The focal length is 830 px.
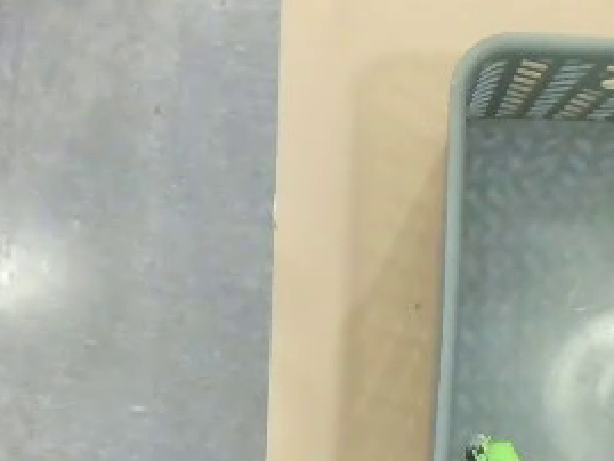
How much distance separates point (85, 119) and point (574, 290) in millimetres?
1075

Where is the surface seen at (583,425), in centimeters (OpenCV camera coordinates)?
(14.5, 10.1, 40.8)

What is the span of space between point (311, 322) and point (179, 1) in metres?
1.020

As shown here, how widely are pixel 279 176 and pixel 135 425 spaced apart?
0.991 meters

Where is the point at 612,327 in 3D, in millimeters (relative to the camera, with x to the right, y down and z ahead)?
(159, 50, 407)

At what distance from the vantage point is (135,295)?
131.9 centimetres

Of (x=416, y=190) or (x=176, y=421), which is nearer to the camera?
(x=416, y=190)

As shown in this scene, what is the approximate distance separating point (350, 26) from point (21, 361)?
108.9 centimetres

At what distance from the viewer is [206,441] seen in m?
1.306

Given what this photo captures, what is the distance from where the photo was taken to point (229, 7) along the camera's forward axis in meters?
1.319

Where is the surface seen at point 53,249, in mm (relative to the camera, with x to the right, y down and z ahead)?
(-421, 32, 1332)

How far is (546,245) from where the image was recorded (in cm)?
41.0

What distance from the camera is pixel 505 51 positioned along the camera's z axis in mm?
297

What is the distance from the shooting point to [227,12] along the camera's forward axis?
51.90 inches

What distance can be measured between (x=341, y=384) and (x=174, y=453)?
3.153 ft

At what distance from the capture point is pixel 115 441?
1.318m

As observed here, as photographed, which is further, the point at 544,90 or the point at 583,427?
the point at 583,427

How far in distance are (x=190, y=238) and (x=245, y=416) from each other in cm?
30.0

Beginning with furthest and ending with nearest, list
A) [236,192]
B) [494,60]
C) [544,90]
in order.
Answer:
[236,192] → [544,90] → [494,60]

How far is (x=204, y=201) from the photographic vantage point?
1314 mm

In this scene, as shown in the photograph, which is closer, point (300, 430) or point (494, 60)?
point (494, 60)

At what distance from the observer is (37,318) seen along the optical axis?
1.332 metres

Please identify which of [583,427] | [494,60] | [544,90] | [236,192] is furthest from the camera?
[236,192]
